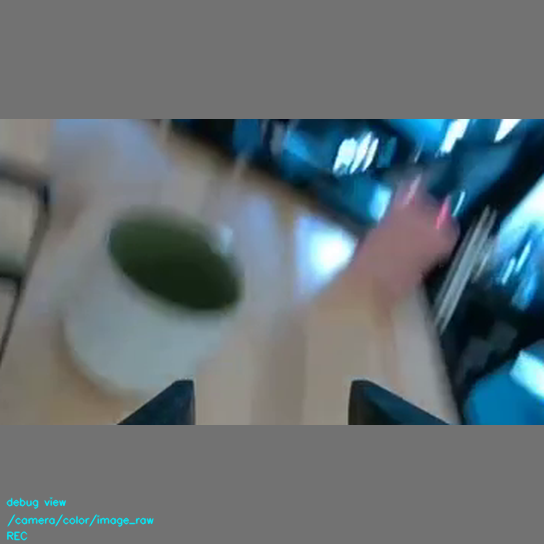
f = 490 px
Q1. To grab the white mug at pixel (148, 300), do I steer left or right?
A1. Left

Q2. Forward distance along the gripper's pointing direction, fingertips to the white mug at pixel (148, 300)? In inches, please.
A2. 6.5 in

